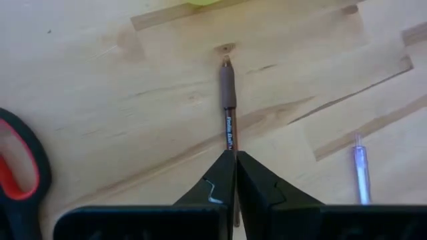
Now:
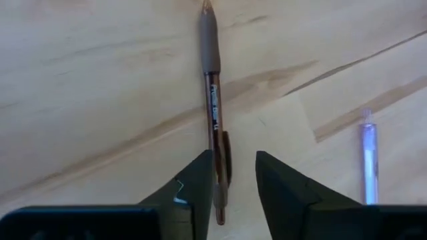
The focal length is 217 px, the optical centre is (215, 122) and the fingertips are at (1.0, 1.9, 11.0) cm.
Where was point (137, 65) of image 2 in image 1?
[176, 103]
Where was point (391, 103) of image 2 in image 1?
[378, 128]
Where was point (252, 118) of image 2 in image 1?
[264, 141]
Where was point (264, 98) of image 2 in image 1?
[273, 125]
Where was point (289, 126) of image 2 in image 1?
[293, 147]
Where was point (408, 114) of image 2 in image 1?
[393, 138]
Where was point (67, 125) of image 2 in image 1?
[125, 147]
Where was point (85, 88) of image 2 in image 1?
[140, 120]
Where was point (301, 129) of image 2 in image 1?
[304, 150]
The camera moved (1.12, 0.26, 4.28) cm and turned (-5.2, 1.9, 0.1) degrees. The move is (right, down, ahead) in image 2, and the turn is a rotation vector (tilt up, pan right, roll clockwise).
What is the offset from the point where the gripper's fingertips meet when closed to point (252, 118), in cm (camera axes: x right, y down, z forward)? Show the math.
Match in image 1: (264, 141)
Lens distortion: small
Corrected for the turn = (264, 141) rotated by (5.2, -1.9, -0.1) degrees = (256, 121)
Disparity in x = 256 - 252 = 4 px, too small to triangulate
Estimated depth ≈ 14.9 cm
Right of the camera = (x - centre x) · depth / focal length = (252 - 215) · 14.9 / 217 = 2.5 cm
Down from the camera = (y - centre y) · depth / focal length = (118 - 122) · 14.9 / 217 = -0.3 cm
From the fingertips = (right, down, depth) - fingertips = (2.5, -0.3, 14.9) - (1.0, 1.9, 11.0) = (1.5, -2.2, 3.9) cm
Between the fingers? no
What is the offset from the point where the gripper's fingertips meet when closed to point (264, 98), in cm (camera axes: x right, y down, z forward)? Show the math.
Match in image 1: (273, 125)
Lens distortion: small
Corrected for the turn = (273, 125) rotated by (5.2, -1.9, -0.1) degrees = (265, 105)
Disparity in y = 105 - 98 = 7 px, too small to triangulate
Estimated depth ≈ 15.1 cm
Right of the camera = (x - centre x) · depth / focal length = (264 - 215) · 15.1 / 217 = 3.4 cm
Down from the camera = (y - centre y) · depth / focal length = (98 - 122) · 15.1 / 217 = -1.7 cm
From the fingertips = (right, down, depth) - fingertips = (3.4, -1.7, 15.1) - (1.0, 1.9, 11.0) = (2.4, -3.6, 4.1) cm
Between the fingers? no
